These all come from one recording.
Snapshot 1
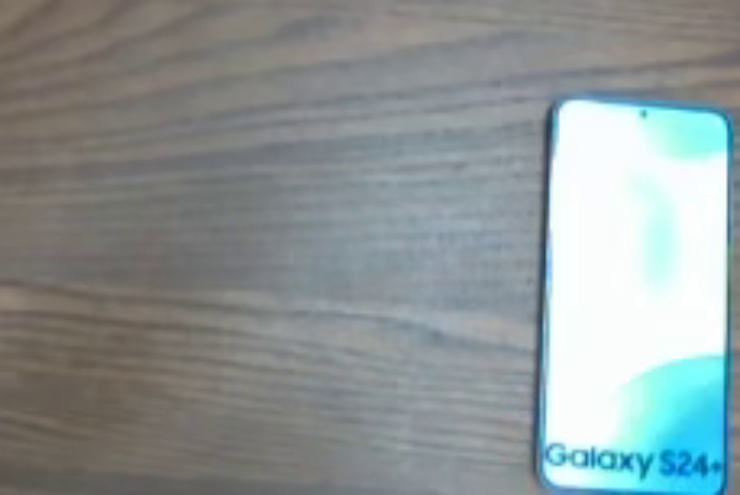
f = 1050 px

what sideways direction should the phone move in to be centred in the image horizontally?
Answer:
left
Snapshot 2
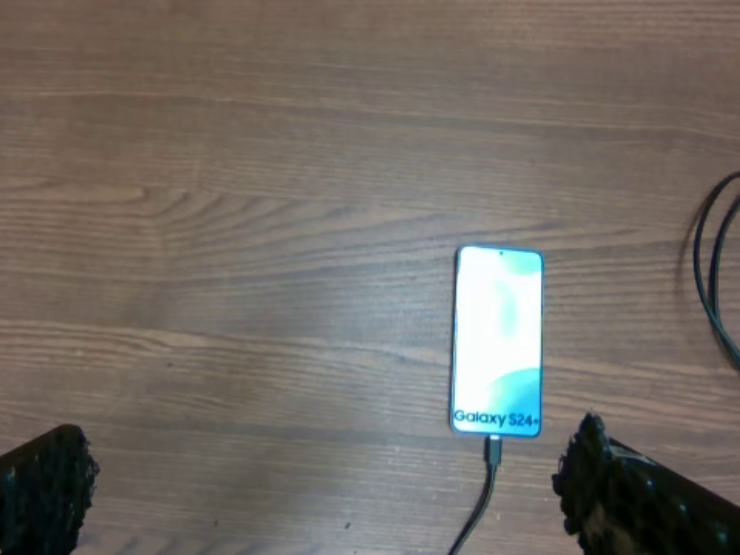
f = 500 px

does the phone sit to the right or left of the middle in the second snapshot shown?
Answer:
right
